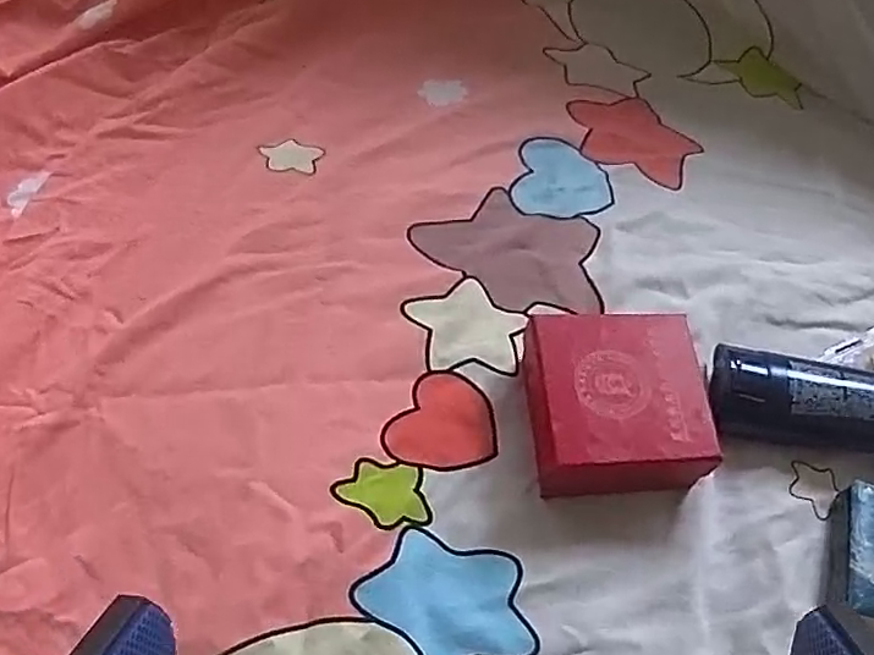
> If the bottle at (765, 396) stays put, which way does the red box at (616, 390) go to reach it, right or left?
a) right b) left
a
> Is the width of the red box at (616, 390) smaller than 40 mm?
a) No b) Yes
a
